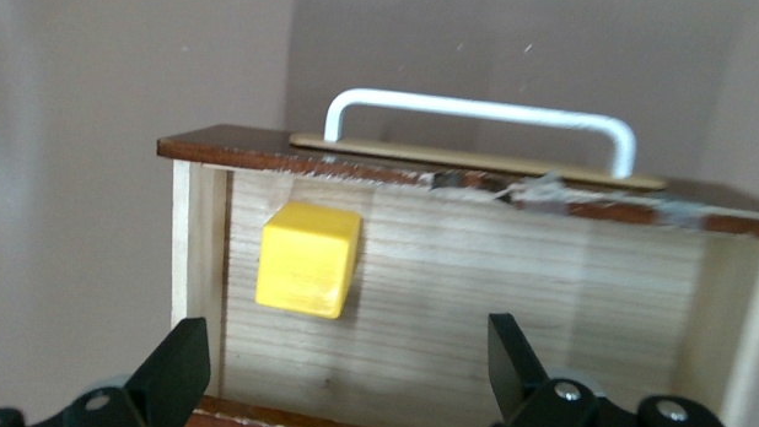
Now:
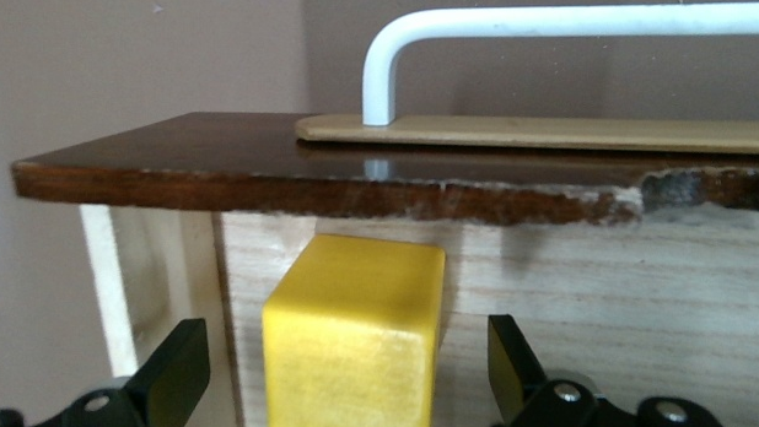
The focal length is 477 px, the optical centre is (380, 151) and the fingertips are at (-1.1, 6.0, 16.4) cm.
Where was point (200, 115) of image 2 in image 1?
[229, 126]
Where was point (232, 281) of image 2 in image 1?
[233, 227]
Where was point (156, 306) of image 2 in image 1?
[198, 229]
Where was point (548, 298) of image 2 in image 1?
[414, 247]
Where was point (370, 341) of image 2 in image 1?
[317, 244]
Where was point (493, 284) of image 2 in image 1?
[386, 237]
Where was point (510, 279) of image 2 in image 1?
[395, 234]
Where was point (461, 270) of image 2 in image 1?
[369, 228]
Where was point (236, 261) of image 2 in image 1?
[237, 215]
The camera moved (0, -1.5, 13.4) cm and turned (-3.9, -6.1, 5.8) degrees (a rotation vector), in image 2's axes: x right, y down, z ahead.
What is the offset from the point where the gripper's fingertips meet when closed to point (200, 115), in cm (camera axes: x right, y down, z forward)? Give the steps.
In image 1: (229, 126)
Lens distortion: small
Without the rotation = (229, 126) rotated by (3.9, 6.1, -5.8) degrees = (279, 107)
Shift in x = 279 − 200 = 79 px
Pixels from centre = 279 − 380 = -101 px
Depth = (focal length × move right − pixels from centre × move ahead) ÷ shift = (477 × 0 − (-101) × 13.4) ÷ 79 = (0 − (-1353.4)) ÷ 79 = 1353.4 ÷ 79 = 17.1 cm
Right of the camera = (x − centre x) × depth ÷ focal length = (200 − 380) × 17.1 ÷ 477 = -6.5 cm
Down from the camera = (y − centre y) × depth ÷ focal length = (115 − 151) × 17.1 ÷ 477 = -1.3 cm
Offset = (right, down, depth) − fingertips = (-6.5, -1.3, 17.1) − (-1.1, 6.0, 16.4) = (-5.4, -7.3, 0.7) cm
Would closing now pinch that exact spot? no
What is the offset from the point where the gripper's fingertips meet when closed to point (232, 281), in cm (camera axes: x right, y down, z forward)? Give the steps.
In image 1: (233, 227)
Lens distortion: small
Without the rotation = (233, 227) rotated by (3.9, 6.1, -5.8) degrees = (294, 204)
Shift in y = 204 − 281 = -77 px
Pixels from centre = 204 − 151 = 53 px
Depth = (focal length × move down − pixels from centre × move ahead) ÷ shift = (477 × (-1.5) − 53 × 13.4) ÷ (-77) = (-715.5 − 710.2) ÷ (-77) = -1425.7 ÷ (-77) = 18.5 cm
Right of the camera = (x − centre x) × depth ÷ focal length = (232 − 380) × 18.5 ÷ 477 = -5.7 cm
Down from the camera = (y − centre y) × depth ÷ focal length = (281 − 151) × 18.5 ÷ 477 = 5.0 cm
Offset = (right, down, depth) − fingertips = (-5.7, 5.0, 18.5) − (-1.1, 6.0, 16.4) = (-4.6, -1.0, 2.1) cm
Would closing now pinch that exact spot? no
